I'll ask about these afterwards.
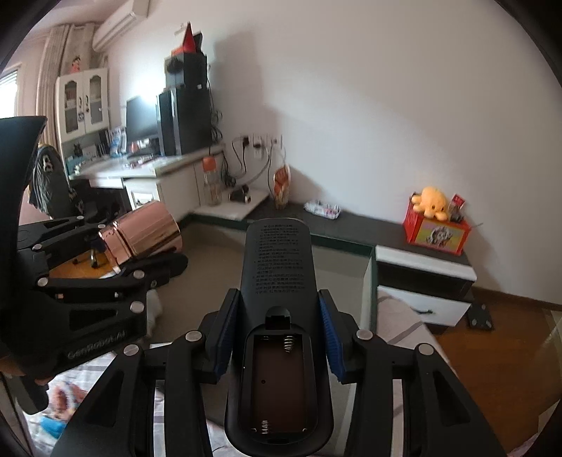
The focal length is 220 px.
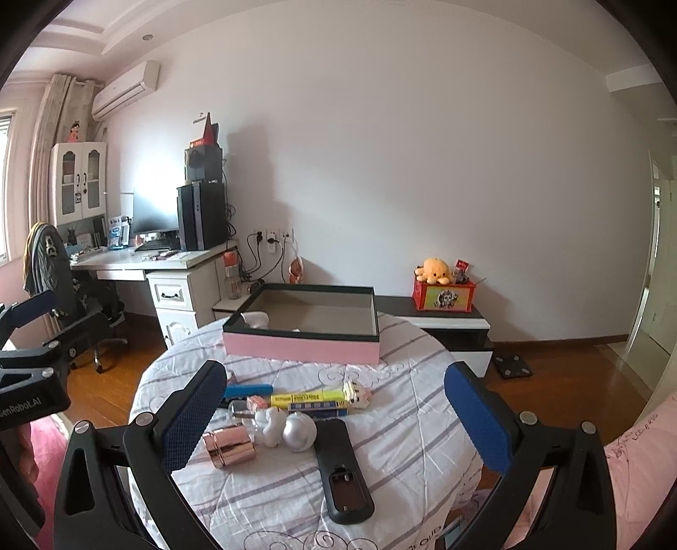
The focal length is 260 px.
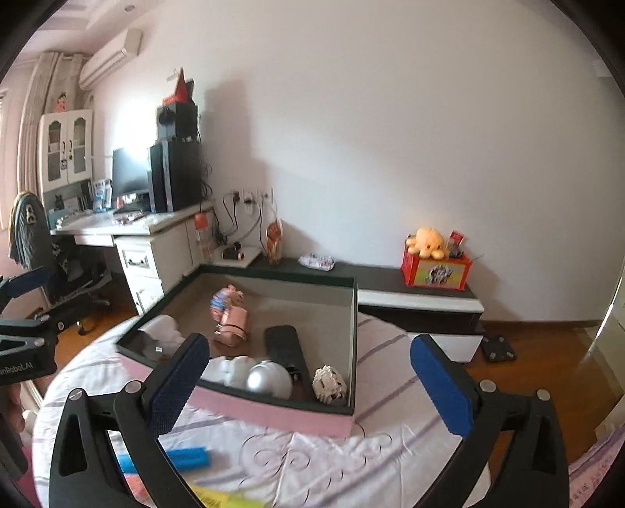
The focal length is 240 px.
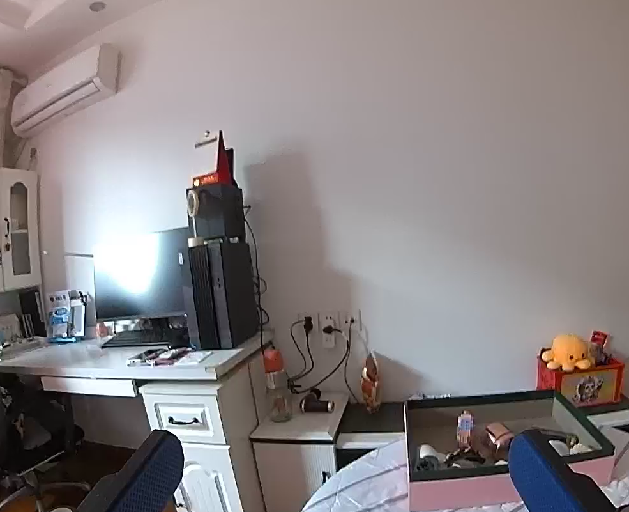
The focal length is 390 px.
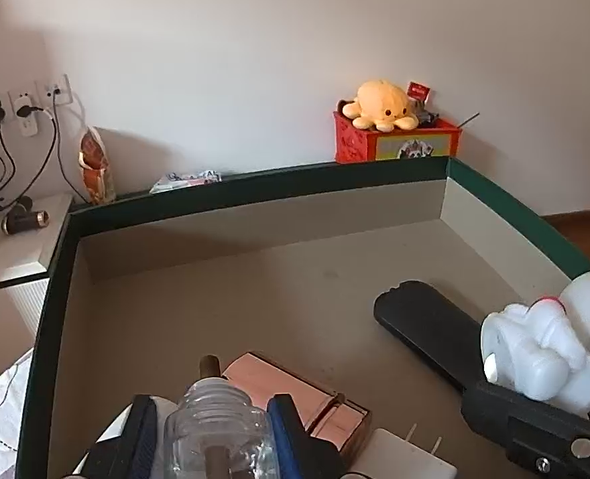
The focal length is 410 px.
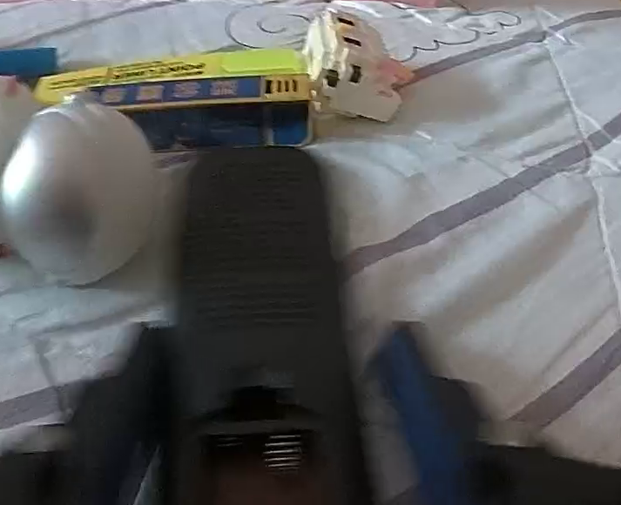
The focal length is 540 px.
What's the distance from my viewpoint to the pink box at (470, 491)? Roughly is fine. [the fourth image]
37cm
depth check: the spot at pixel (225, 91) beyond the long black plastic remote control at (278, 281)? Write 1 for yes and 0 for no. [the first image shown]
1
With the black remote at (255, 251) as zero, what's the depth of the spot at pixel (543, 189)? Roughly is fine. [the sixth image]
3cm
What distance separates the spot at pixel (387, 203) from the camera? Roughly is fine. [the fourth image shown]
151cm
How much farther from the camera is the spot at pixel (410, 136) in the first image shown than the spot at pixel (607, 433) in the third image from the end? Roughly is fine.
36cm
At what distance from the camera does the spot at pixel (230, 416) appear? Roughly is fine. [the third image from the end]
113cm
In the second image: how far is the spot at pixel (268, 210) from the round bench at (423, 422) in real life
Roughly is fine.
143cm
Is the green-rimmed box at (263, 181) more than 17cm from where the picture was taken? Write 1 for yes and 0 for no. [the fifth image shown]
1
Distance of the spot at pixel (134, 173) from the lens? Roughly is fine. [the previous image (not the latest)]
110cm
